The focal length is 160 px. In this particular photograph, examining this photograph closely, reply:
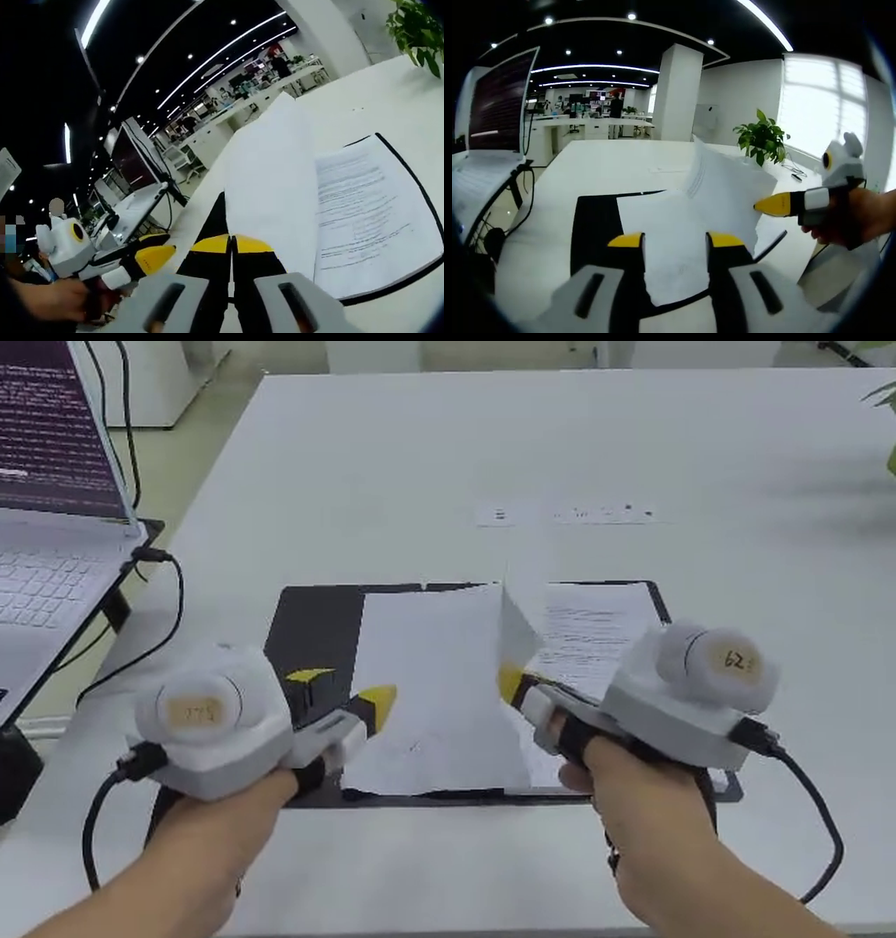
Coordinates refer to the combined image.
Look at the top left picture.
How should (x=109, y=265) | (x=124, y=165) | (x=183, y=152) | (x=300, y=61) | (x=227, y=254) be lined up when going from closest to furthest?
1. (x=227, y=254)
2. (x=109, y=265)
3. (x=124, y=165)
4. (x=183, y=152)
5. (x=300, y=61)

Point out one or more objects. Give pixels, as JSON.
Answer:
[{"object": "page", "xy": [271, 178]}]

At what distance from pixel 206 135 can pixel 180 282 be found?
2758mm

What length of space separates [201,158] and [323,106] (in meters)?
2.591

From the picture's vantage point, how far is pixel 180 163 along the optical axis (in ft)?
10.760

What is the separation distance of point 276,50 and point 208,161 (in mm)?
5520

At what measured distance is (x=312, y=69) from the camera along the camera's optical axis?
1.847 meters

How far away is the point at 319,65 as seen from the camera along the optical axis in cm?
172.4

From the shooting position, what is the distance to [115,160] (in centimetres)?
64.1

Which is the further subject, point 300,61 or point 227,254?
point 300,61

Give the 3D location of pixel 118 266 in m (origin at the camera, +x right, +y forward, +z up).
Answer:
(-0.116, 0.125, -0.109)

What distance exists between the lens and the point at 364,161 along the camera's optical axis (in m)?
0.214

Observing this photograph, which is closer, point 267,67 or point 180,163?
point 180,163

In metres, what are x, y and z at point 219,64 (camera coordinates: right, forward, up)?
(-0.161, 5.558, 4.091)

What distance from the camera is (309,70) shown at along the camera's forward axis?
1.930 m

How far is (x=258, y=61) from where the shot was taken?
4185mm

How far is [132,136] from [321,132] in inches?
22.87

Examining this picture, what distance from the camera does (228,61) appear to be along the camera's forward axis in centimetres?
550.3
